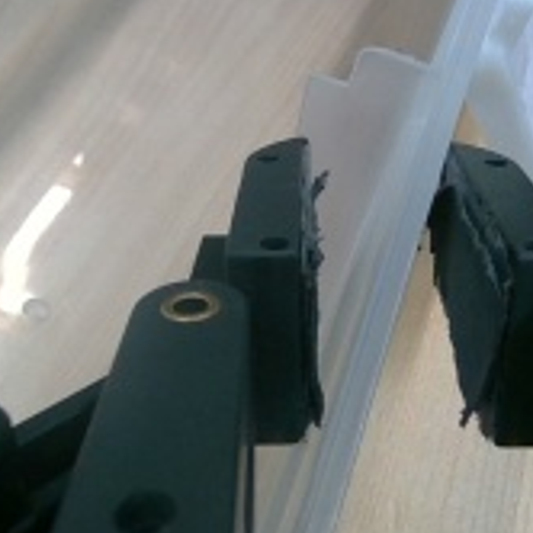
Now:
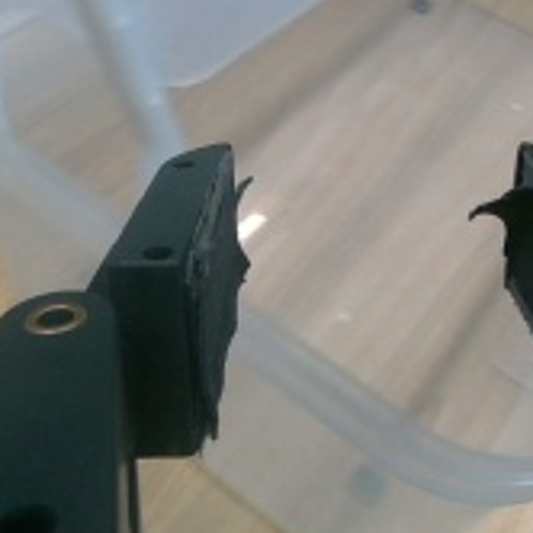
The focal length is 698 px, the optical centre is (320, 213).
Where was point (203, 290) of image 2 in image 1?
on the gripper
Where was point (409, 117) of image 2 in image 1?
[131, 6]
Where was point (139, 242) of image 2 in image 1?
on the gripper
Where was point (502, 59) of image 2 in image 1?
out of view
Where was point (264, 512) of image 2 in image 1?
out of view
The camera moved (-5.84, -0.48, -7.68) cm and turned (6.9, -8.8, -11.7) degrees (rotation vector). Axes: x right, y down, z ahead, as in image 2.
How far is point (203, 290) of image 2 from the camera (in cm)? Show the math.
Same point in image 1: it moves with the camera, so can't triangulate
Estimated depth: about 8.5 cm
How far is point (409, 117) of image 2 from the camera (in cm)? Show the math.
Same point in image 1: (131, 6)
Lens distortion: small
Corrected for the turn = (131, 6) rotated by (-6.9, 8.8, 11.7) degrees = (280, 77)
Disparity in x = 280 - 409 = -129 px
Pixels from centre = 280 - 320 = -40 px
Depth = (focal length * move right - pixels from centre * move ahead) / disparity = (698 * (-5.84) - (-40) * (-7.68)) / (-129) = (-4076.32 - 307.2) / (-129) = -4383.52 / (-129) = 34.0 cm
